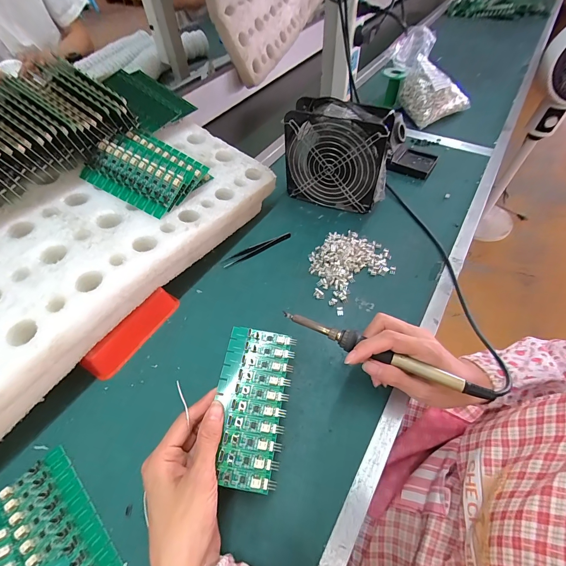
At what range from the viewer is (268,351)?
0.308 m

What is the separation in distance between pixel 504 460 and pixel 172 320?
381mm

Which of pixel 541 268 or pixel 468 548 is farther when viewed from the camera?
pixel 541 268

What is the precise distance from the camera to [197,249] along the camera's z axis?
0.401 metres

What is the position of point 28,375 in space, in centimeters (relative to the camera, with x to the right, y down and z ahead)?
(-23.1, 8.4, 27.0)

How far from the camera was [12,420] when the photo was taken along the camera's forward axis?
29.0 cm

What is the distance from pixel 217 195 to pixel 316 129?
17.0 centimetres

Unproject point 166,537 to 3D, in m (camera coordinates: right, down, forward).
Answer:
(-0.081, 0.178, 0.208)

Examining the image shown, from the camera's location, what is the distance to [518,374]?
302 millimetres

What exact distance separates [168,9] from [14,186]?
0.655 m

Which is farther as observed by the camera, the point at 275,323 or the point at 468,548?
the point at 275,323

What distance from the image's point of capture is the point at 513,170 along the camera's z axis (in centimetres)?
130.1

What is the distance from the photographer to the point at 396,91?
714 millimetres

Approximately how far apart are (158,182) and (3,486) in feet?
1.175

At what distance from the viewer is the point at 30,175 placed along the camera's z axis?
0.374 meters

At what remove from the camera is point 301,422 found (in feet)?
1.035

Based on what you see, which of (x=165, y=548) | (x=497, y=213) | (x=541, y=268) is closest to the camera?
(x=165, y=548)

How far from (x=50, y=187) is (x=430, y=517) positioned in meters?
0.602

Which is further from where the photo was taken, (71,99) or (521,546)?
(71,99)

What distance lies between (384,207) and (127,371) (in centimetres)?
45.7

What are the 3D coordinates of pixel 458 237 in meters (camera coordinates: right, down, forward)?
(0.273, -0.071, 0.464)

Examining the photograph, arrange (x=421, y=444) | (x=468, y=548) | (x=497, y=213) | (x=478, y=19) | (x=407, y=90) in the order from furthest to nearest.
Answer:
(x=497, y=213) → (x=478, y=19) → (x=407, y=90) → (x=421, y=444) → (x=468, y=548)

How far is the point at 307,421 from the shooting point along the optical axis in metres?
0.317
